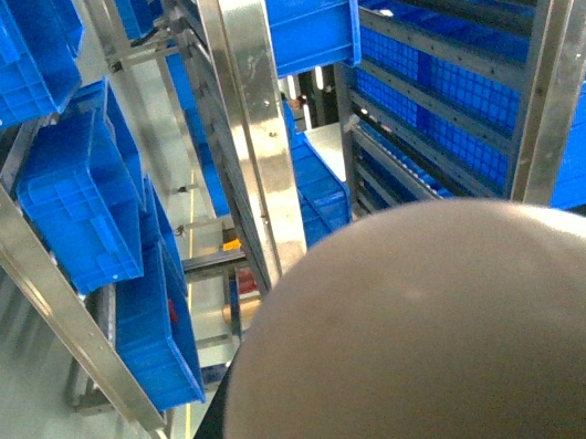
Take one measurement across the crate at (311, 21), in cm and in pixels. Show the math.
Actual size ≈ 14.7 cm
Opposite edges: (270, 28), (359, 14)
Size in pixels = √((359 − 270)² + (28 − 14)²) = 90 px
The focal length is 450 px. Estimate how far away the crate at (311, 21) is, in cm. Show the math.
Depth = focal length × actual size ÷ size in pixels = 450 × 14.7 ÷ 90 = 73.5 cm
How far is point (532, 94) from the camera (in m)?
0.809
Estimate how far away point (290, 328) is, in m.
0.085
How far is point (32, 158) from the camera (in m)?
1.055
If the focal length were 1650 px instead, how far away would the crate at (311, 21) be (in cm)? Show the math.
Depth = focal length × actual size ÷ size in pixels = 1650 × 14.7 ÷ 90 = 269.5 cm
